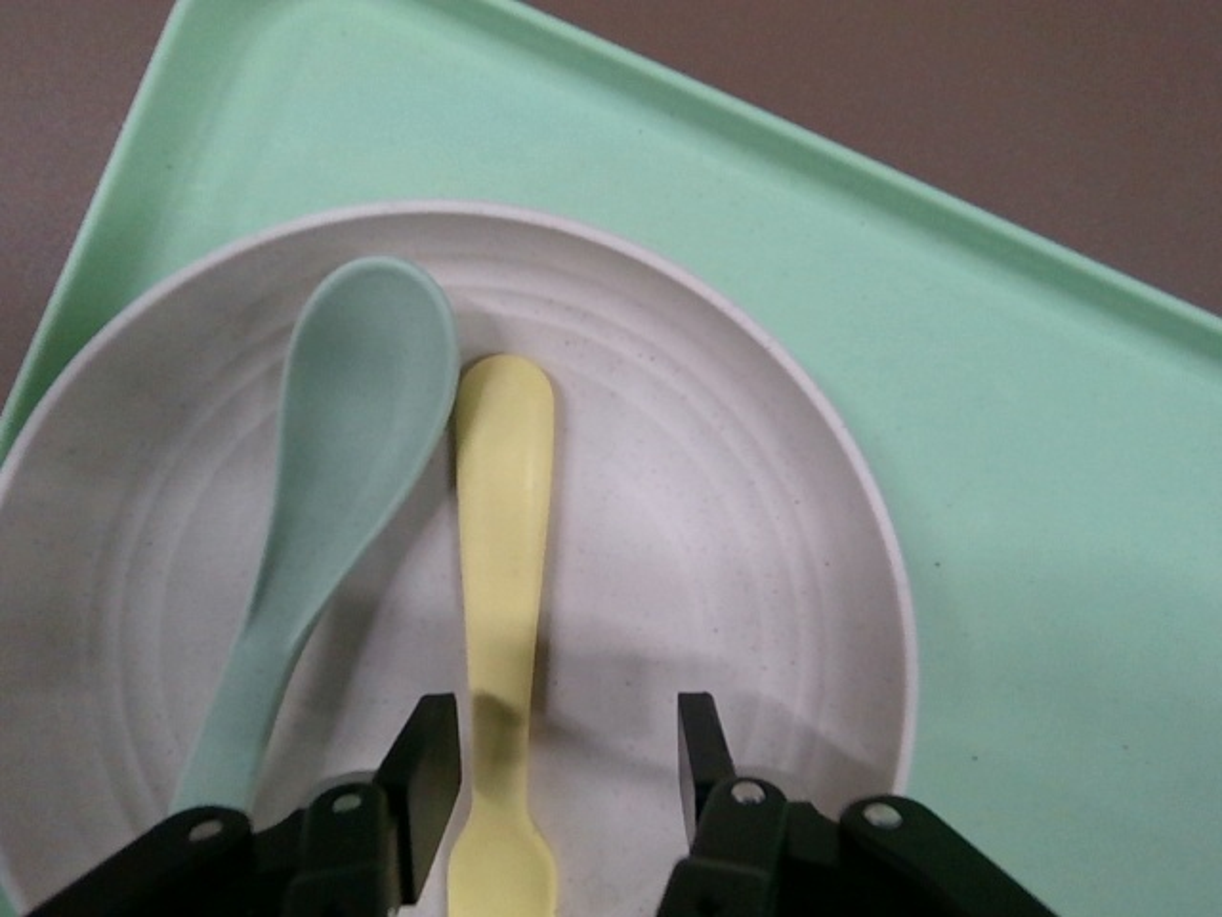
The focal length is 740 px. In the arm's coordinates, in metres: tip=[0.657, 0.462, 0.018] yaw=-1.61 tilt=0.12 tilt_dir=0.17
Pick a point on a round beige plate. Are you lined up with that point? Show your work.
Round beige plate: pixel (764, 518)
Going straight down, the gripper lands at: (570, 715)
Error right in the image ≈ 0.045 m
Error up in the image ≈ 0.046 m
Image right, in the arm's axes = (cos(yaw), sin(yaw)) = (cos(-1.61), sin(-1.61)) = (-0.039, -0.999)
Image up, in the arm's axes = (-sin(yaw), cos(yaw)) = (0.999, -0.039)
Move = error right · image right + error up · image up = 0.045 · (-0.039, -0.999) + 0.046 · (0.999, -0.039) = (0.044, -0.047) m
Target = tip + move = (0.657, 0.462) + (0.044, -0.047) = (0.701, 0.415) m
Length of the move = √(0.044² + (-0.047)²) = 0.064 m
Lined up (within 0.02 m)? 0.064 ≥ 0.02, so no
